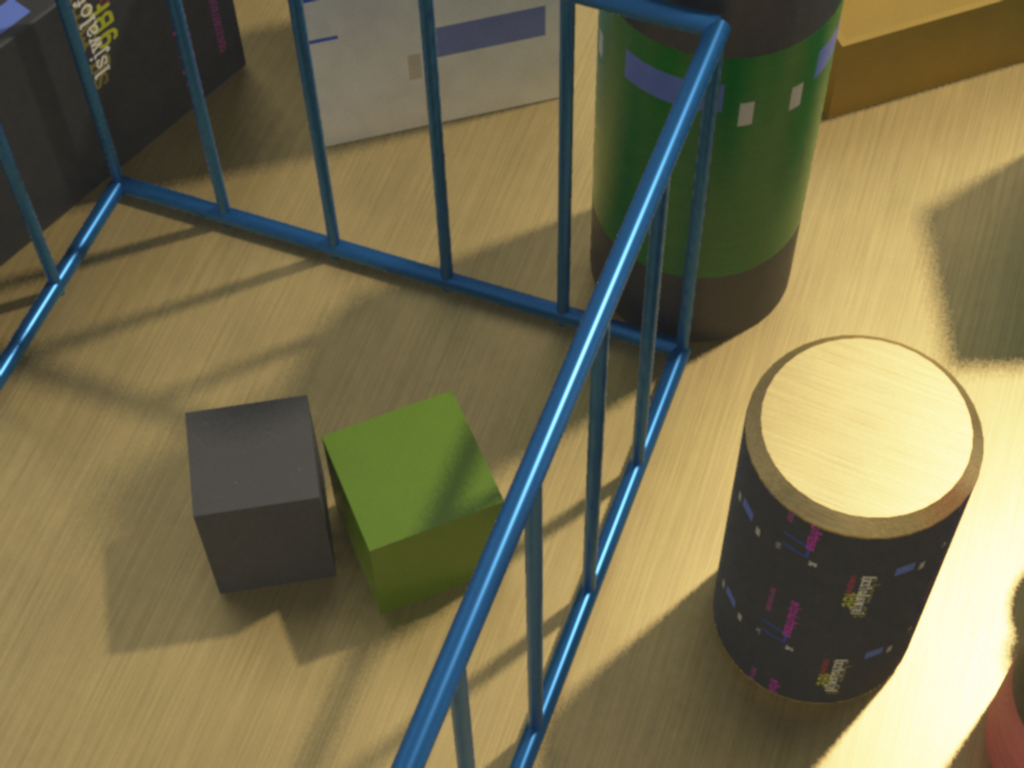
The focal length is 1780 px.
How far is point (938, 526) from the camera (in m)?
0.483
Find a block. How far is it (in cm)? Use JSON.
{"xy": [260, 494], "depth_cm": 56.0}
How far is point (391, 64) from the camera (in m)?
0.679
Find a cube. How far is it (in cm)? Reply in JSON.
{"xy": [413, 498], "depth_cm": 56.9}
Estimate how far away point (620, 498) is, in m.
0.611
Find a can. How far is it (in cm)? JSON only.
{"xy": [842, 514], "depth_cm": 47.8}
